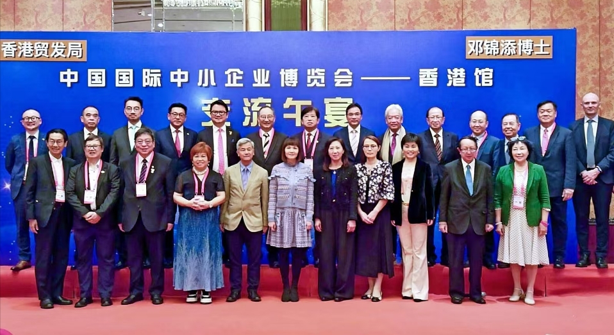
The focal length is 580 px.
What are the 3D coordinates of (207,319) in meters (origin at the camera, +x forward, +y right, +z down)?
(3.95, -0.67, 1.03)

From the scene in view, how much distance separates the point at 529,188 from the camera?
174 inches

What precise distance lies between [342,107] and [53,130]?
2374 millimetres

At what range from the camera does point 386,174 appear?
443 centimetres

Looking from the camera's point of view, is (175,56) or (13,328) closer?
(13,328)

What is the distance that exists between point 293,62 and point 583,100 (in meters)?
2.47

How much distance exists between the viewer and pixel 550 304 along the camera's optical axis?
4438 millimetres

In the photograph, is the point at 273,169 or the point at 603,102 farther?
the point at 603,102

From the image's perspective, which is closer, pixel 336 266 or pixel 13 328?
pixel 13 328

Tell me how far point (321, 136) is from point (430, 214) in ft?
3.55

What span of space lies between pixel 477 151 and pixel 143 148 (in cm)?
269

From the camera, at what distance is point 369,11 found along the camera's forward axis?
6.73 m

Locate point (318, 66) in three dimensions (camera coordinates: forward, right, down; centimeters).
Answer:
(519, 10, -90)

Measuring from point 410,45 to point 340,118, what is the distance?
0.88 meters

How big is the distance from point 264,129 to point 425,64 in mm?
1554

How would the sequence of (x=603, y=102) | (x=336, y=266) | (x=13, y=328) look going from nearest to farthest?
(x=13, y=328), (x=336, y=266), (x=603, y=102)

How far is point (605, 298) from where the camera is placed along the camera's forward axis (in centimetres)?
460

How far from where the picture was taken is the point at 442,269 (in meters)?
4.79

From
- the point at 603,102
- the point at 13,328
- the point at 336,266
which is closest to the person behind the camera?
the point at 13,328

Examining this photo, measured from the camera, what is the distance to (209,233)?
4410 mm

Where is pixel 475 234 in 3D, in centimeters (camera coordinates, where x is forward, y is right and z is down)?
(444, 128, 51)

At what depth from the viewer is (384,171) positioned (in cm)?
444

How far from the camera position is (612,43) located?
6.44 metres
